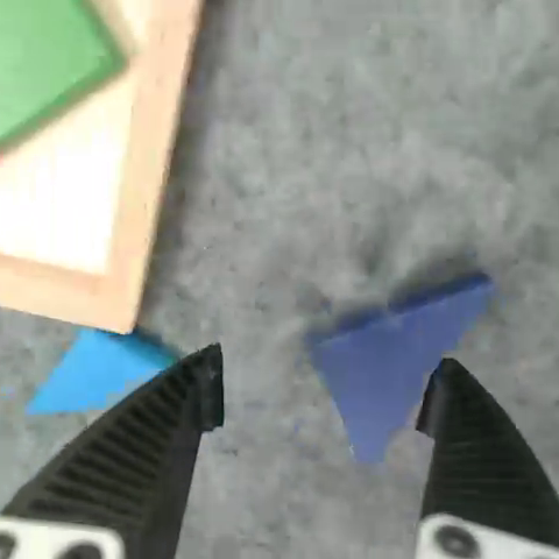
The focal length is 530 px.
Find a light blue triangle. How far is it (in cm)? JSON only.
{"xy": [106, 366], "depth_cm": 13.9}
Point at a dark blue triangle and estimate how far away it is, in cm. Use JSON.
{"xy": [375, 361], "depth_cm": 14.2}
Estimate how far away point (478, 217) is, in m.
0.134
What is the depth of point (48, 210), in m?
0.129
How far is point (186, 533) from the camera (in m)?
0.173
